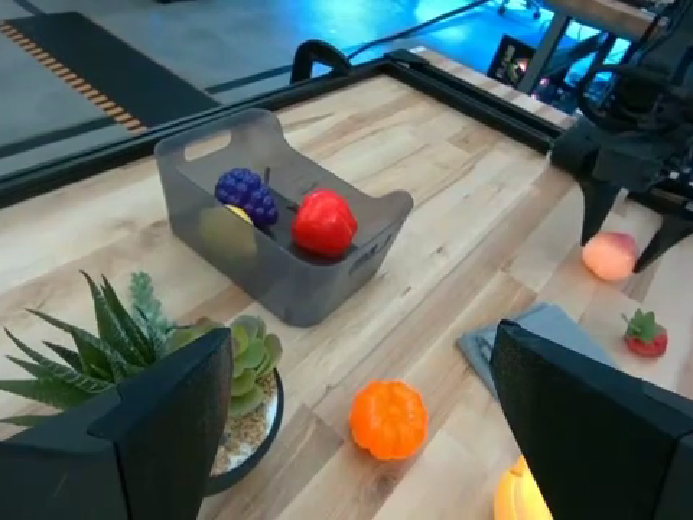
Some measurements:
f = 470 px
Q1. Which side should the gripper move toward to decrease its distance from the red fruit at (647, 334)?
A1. right

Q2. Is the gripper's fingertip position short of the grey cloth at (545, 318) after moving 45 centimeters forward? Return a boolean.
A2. false

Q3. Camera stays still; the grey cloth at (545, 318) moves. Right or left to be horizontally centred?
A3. left

